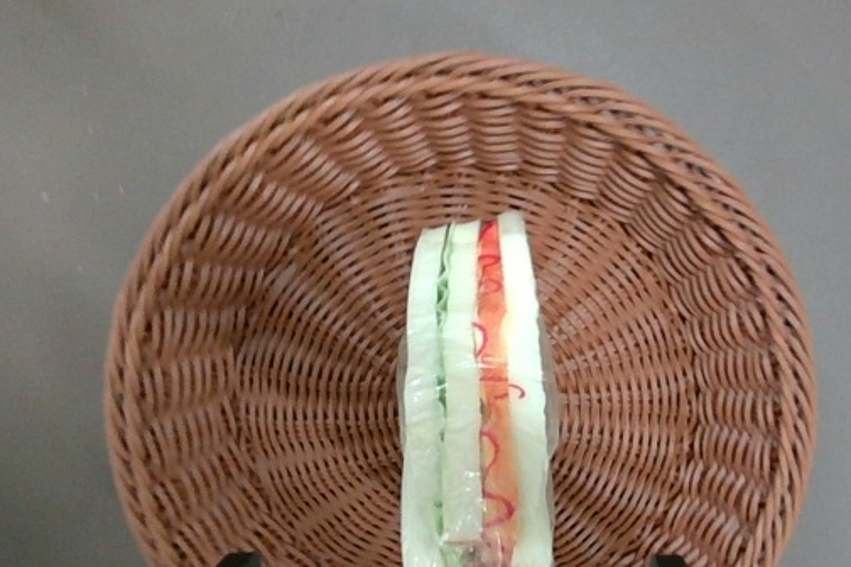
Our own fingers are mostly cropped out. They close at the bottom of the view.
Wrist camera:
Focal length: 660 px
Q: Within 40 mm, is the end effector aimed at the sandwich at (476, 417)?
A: Yes
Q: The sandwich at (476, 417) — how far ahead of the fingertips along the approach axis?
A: ~2.1 in
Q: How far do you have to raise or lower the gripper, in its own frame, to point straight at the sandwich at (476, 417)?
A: Up: 0.9 in
